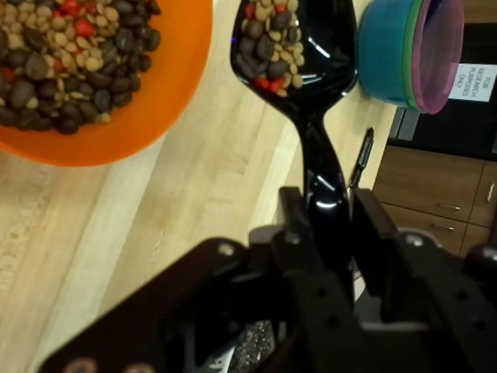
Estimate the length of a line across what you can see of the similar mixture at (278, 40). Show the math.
True size ≈ 2.3 cm
Edge pixels: (238, 42), (300, 39)
Apparent size = sqrt((300 - 238)^2 + (42 - 39)^2) = 62 px
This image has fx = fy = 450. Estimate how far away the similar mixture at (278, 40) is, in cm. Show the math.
Depth = focal length * true size / apparent size = 450 * 2.3 / 62 = 16.7 cm
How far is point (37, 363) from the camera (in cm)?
21.4
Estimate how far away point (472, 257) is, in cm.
12.0
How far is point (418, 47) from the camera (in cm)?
37.3
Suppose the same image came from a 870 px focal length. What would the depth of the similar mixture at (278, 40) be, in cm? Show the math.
Depth = focal length * true size / apparent size = 870 * 2.3 / 62 = 32.3 cm
